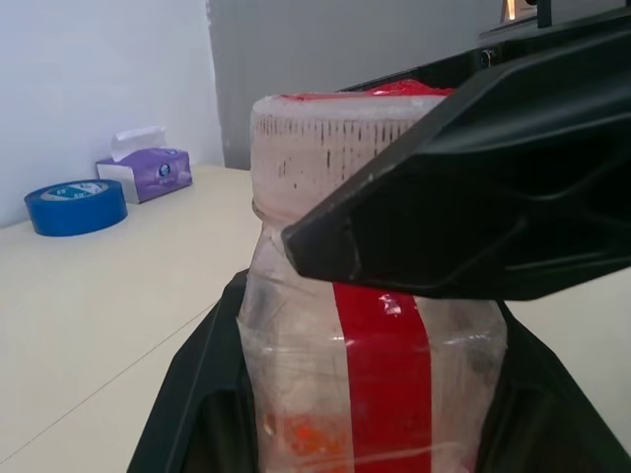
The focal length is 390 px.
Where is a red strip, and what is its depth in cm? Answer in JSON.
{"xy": [380, 366], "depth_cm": 5.8}
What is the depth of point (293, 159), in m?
0.06
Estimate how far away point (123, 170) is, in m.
0.61
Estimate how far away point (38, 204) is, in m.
0.50
